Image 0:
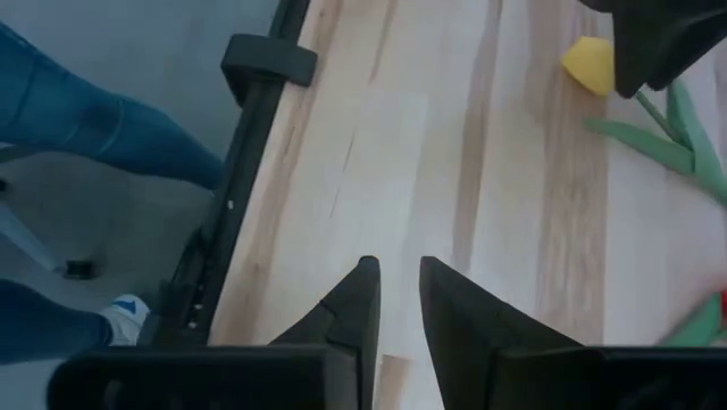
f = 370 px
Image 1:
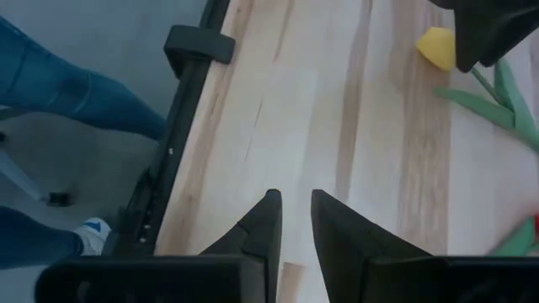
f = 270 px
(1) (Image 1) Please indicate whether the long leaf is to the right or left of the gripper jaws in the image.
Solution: right
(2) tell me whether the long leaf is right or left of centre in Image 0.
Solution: right
